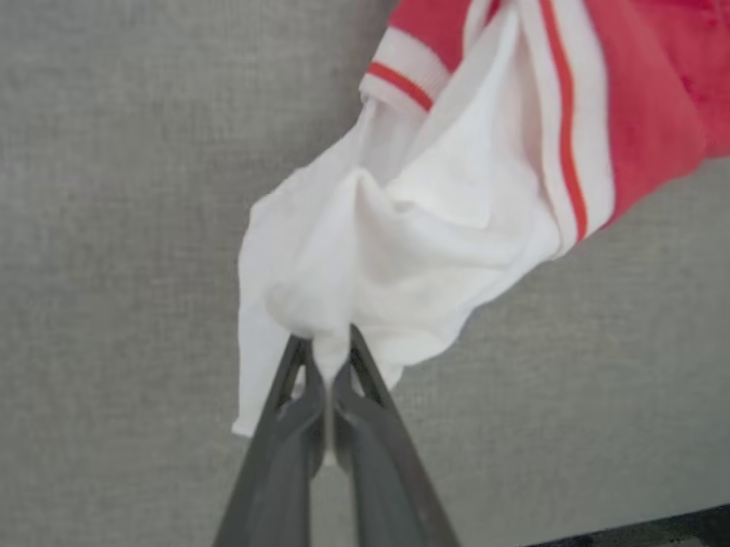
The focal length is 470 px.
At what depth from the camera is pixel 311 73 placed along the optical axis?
0.15 meters

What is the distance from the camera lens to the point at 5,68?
5.43 inches

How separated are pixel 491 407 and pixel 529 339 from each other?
29 mm

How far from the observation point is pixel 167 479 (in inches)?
6.28

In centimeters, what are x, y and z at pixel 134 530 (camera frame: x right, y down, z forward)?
(-8.2, 9.2, 16.1)

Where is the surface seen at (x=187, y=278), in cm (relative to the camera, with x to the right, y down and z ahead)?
(-5.9, 0.2, 15.1)

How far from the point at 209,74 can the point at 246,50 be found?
14 millimetres

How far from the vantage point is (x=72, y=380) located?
15.0 cm

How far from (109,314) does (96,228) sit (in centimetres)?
2.9

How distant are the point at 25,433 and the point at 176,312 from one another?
0.222 feet

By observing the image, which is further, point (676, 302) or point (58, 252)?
point (676, 302)

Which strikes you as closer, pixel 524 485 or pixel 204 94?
pixel 204 94

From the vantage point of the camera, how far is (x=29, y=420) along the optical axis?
0.15 m

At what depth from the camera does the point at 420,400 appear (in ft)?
0.58

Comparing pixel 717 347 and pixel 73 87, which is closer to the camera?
pixel 73 87

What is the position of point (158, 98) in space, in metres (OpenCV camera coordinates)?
(-0.066, -0.056, 0.144)

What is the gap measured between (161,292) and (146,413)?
4.2cm

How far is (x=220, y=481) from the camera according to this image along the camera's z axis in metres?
0.16

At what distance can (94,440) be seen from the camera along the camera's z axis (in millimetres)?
154

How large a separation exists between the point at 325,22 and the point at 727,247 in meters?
0.18

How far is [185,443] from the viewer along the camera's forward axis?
0.520 ft
